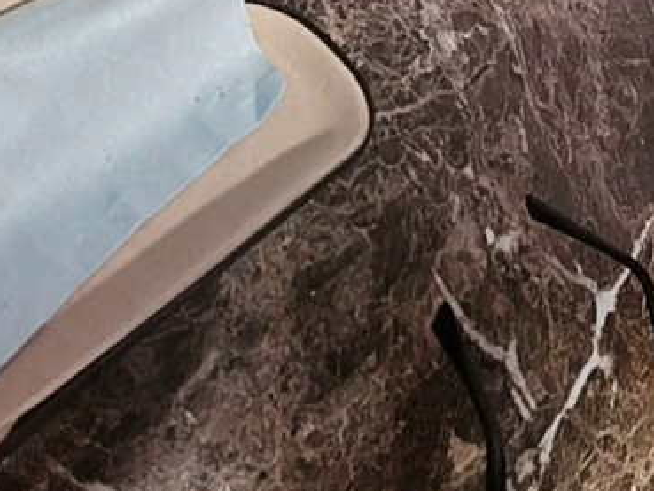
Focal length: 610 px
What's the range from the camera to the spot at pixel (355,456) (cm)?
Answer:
Depth: 17.6 cm.
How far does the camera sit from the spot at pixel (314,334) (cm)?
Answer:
Roughly 17.5 cm.
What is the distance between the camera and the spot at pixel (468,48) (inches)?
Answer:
Roughly 8.9 in.
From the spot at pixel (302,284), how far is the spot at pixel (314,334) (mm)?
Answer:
15 mm or so.
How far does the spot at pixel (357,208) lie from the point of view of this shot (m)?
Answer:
The camera is 0.189 m from the spot at pixel (357,208).
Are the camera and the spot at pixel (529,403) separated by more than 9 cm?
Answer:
yes
